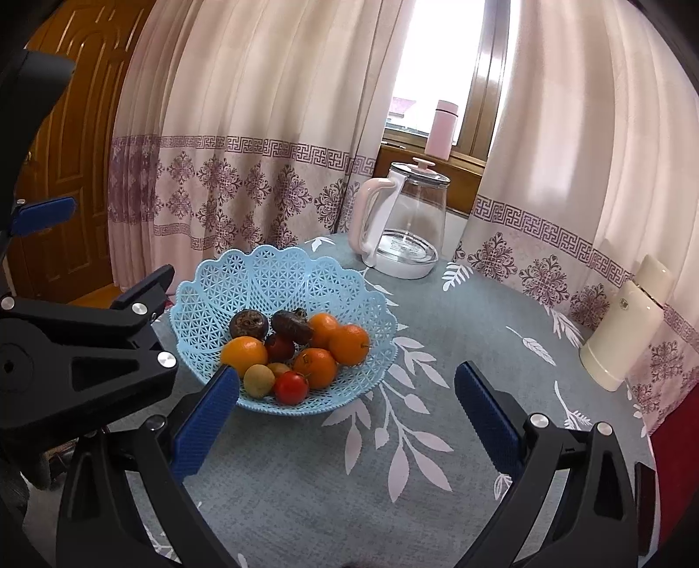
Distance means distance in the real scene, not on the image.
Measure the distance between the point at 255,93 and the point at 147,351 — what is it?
2.655 ft

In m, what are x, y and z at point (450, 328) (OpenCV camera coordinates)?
(0.148, 0.058, 0.364)

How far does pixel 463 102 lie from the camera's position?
1.997 ft

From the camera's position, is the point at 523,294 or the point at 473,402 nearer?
the point at 473,402

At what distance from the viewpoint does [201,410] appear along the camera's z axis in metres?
0.075

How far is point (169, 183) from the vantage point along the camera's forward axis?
3.004 feet

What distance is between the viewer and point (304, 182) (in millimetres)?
676

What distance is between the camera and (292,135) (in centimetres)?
65.4

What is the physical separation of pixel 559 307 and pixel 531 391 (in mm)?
382

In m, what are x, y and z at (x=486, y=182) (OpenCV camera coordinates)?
(0.303, -0.230, 0.499)

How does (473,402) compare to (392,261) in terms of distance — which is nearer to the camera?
(473,402)

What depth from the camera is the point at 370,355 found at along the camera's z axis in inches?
10.20

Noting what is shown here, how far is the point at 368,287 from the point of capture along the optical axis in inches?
16.27

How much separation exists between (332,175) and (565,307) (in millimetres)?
677

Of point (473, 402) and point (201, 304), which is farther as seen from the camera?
point (201, 304)

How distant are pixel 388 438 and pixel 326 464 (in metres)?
0.061

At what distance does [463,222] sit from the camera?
2.009 ft

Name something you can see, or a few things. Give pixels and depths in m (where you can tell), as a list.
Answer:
- red tomato [291,387]: 0.199 m
- light blue lattice basket [279,279]: 0.326 m
- pink handle [360,211]: 0.406 m
- pink bottle [441,129]: 0.560 m
- cream container [629,323]
